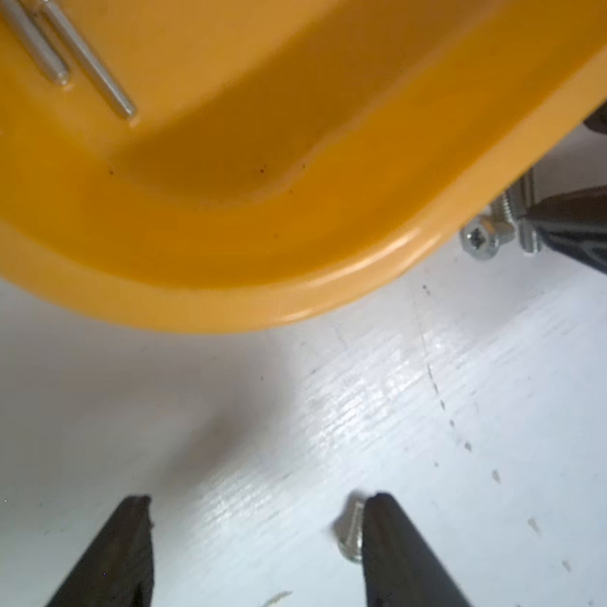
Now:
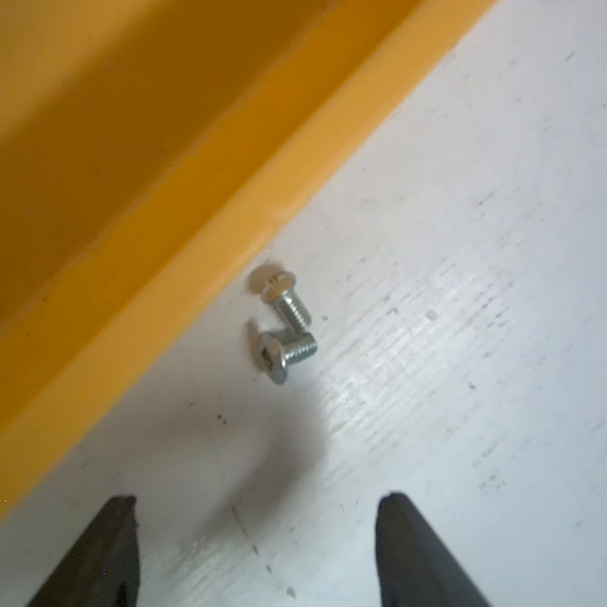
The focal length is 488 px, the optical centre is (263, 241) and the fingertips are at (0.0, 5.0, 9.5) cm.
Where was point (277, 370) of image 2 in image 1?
[483, 249]
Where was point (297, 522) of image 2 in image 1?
[478, 387]
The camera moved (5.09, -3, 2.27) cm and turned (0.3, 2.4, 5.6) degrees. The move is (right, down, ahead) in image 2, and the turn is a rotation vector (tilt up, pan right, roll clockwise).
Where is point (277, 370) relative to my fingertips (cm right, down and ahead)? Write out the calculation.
Match in image 1: (483, 249)
Lens distortion: small
Corrected for the turn = (483, 249) rotated by (-0.3, -2.4, -5.6) degrees = (459, 231)
Disparity in x = 459 - 277 = 182 px
Pixels from centre = 459 - 263 = 196 px
Depth = (focal length · move right - pixels from centre · move ahead) / disparity = (488 · 5.09 - 196 · 2.27) / 182 = (2483.92 - 444.92) / 182 = 2039 / 182 = 11.2 cm
Right of the camera ≈ 0.3 cm
Down from the camera ≈ 2.8 cm
Offset = (right, down, depth) - fingertips = (0.3, 2.8, 11.2) - (0.0, 5.0, 9.5) = (0.3, -2.2, 1.7) cm
Would the fingertips close on that exact spot? no
